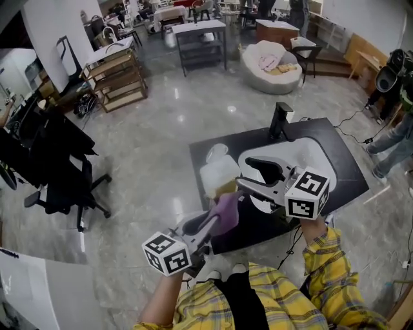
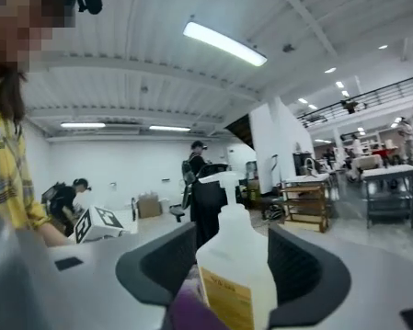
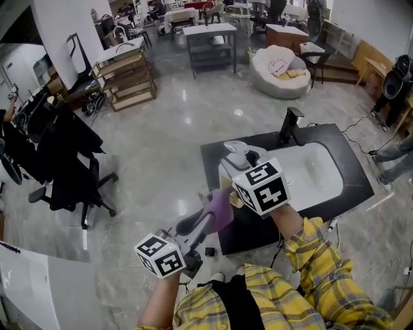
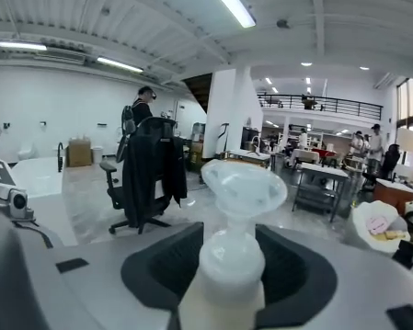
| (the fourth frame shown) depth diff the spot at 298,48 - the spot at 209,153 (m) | -2.03 |
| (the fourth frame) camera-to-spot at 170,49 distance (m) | 2.69 |
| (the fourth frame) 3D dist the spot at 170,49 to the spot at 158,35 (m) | 0.57 |
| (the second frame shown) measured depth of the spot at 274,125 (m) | 2.76 |
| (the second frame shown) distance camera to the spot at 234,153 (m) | 5.72 |
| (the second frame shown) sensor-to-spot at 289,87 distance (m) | 2.36 |
